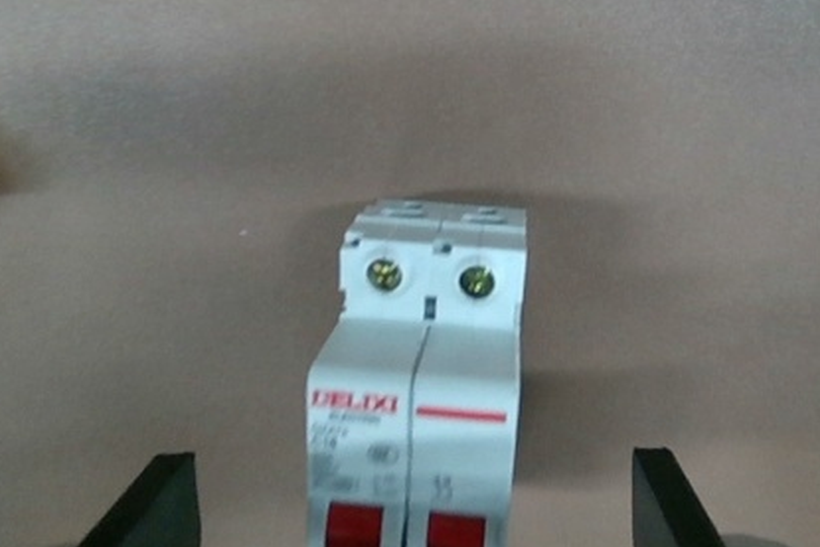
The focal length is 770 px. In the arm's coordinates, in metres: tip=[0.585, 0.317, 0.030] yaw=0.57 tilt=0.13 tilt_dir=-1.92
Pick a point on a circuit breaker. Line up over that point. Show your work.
Circuit breaker: at (417, 463)
Going straight down, the gripper lands at: (414, 466)
Offset right in the image ~ 0.007 m
Offset up in the image ~ 0.020 m
Image right, in the arm's axes = (cos(yaw), sin(yaw)) = (cos(0.57), sin(0.57)) = (0.842, 0.540)
Image up, in the arm's axes = (-sin(yaw), cos(yaw)) = (-0.540, 0.842)
Move = offset right * image right + offset up * image up = 0.007 * (0.842, 0.540) + 0.020 * (-0.540, 0.842) = (-0.005, 0.021) m
New position = tip + move = (0.585, 0.317) + (-0.005, 0.021) = (0.580, 0.338) m
Distance to move = sqrt((-0.005)**2 + 0.021**2) = 0.022 m
Already lined up (within 0.02 m)? 0.022 >= 0.02, so no
